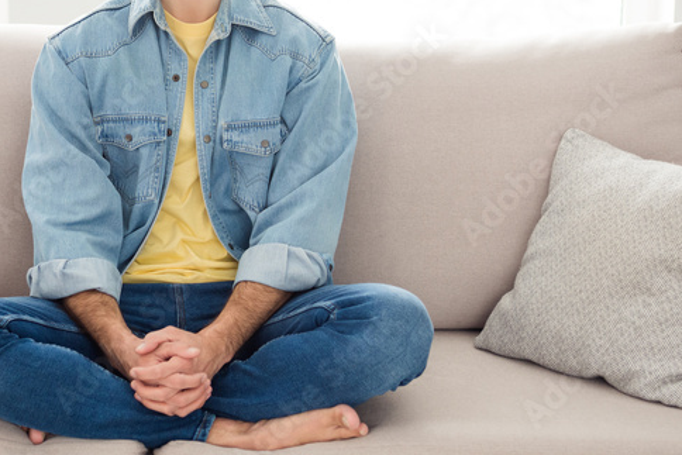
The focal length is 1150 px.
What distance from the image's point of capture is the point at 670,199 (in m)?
1.83

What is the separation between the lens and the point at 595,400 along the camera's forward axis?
5.79 feet

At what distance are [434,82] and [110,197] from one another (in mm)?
619

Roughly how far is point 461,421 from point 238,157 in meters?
0.56

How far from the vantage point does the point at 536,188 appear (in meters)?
2.04

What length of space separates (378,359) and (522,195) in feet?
1.72

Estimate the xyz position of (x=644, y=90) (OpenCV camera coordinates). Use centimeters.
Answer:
(53, -24, 206)

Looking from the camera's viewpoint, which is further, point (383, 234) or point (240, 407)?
point (383, 234)

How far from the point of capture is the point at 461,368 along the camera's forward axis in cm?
188

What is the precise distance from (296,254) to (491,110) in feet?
1.59

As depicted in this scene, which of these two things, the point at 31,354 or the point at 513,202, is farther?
the point at 513,202

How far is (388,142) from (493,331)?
37 cm

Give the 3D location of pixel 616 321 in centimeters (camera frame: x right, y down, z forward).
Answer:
(41, 14, 180)

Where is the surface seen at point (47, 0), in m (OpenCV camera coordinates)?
(-0.81, -0.63, 3.07)

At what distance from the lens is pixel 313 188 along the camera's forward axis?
6.00 ft

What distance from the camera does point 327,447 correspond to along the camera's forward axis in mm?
1631

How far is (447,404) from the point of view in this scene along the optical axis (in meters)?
1.74

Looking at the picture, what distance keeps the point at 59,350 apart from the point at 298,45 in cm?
65

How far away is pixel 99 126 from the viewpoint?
6.16 ft

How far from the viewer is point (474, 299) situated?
2.04m

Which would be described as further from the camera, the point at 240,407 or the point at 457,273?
the point at 457,273
